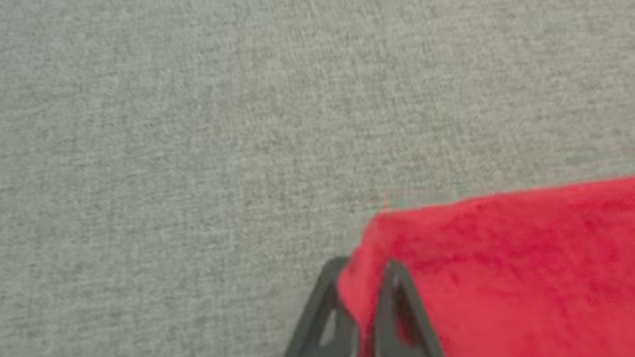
[request] The point at [114, 347] from the point at [221, 325], distance?
A) 4 cm
B) 2 cm
[reply] B) 2 cm
[request] Depth reading at the point at [634, 229]?
A) 3 cm
B) 6 cm
C) 21 cm
D) 11 cm
[reply] D) 11 cm
[request] For the point at [216, 90] and the point at [336, 193], whose distance to the camera is larger?
A) the point at [336, 193]
B) the point at [216, 90]
[reply] B) the point at [216, 90]
